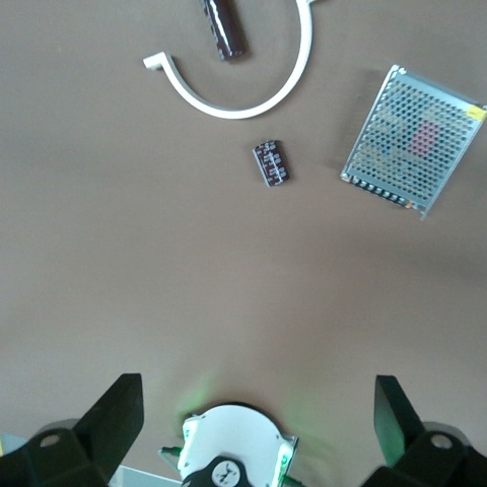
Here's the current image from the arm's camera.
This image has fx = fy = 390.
Is the dark cylindrical electrolytic capacitor at 220,27 less than 90 cm from the gripper's fingertips?
[1] No
[2] Yes
=> 2
